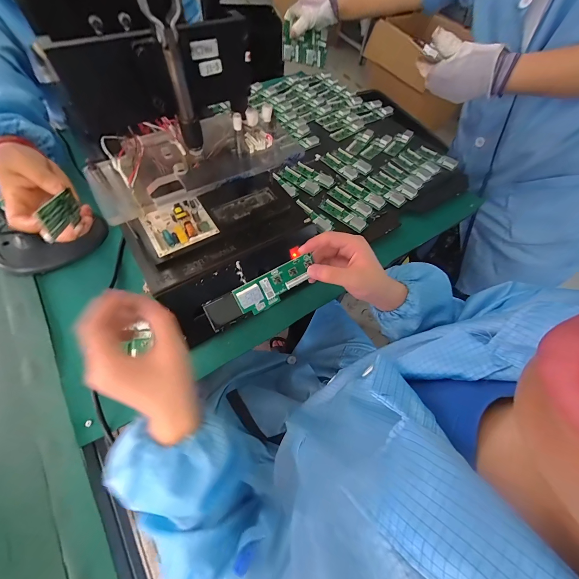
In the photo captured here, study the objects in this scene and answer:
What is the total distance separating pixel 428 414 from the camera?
192mm

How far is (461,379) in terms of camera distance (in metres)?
0.21

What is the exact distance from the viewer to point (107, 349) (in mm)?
214

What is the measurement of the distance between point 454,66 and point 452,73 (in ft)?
0.03

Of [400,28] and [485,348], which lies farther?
[400,28]

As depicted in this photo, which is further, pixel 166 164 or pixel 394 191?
pixel 394 191

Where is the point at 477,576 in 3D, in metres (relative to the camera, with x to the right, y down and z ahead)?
(0.077, 0.117, 0.111)

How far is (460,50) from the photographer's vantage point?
1.491 ft

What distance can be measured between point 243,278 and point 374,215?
302 mm

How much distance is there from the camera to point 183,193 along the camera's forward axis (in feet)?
1.04

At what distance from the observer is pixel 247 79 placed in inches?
13.40

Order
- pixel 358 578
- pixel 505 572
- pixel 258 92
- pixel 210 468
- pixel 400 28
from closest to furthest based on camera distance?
1. pixel 505 572
2. pixel 358 578
3. pixel 210 468
4. pixel 258 92
5. pixel 400 28

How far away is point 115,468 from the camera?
0.25 m

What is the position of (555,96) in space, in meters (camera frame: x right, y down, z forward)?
(0.451, -0.327, 0.457)

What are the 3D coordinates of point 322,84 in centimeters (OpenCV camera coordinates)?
(9.4, -58.9, 77.1)

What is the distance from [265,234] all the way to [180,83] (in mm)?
206

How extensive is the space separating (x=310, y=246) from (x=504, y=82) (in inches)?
18.78

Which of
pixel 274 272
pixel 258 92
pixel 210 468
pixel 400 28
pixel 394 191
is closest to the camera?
pixel 210 468

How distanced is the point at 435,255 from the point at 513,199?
0.833 ft

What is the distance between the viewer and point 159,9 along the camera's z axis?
225mm

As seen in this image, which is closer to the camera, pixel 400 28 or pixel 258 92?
pixel 258 92

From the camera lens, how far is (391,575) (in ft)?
0.45

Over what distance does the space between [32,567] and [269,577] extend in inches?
11.32
